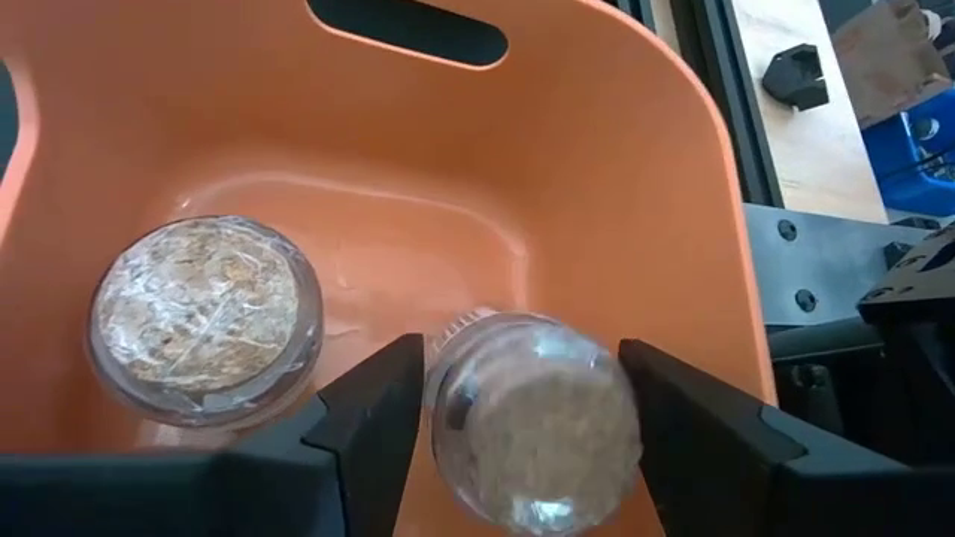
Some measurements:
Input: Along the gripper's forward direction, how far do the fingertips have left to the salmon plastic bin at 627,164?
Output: ~1.4 inches
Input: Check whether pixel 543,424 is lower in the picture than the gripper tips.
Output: yes
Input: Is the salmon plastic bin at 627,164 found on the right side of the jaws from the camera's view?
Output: yes
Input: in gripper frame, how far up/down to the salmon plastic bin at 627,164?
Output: 1.4 inches up
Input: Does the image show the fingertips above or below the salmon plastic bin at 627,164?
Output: below
